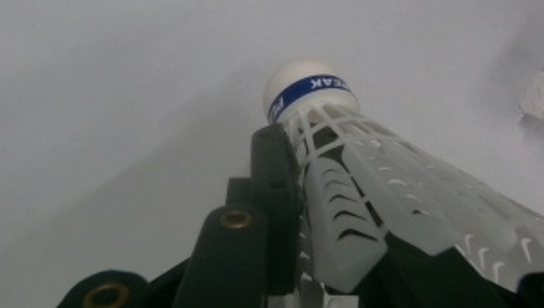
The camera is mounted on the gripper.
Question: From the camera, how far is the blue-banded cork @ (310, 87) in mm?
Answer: About 103 mm.

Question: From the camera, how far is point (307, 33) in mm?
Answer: About 183 mm.

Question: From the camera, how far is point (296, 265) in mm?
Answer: About 81 mm.

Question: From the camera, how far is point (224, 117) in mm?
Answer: About 153 mm.

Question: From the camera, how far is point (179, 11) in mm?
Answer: About 171 mm.

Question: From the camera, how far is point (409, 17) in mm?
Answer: About 205 mm.

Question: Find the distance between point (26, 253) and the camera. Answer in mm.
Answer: The depth is 116 mm.

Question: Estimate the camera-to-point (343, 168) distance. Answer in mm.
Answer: Roughly 89 mm.

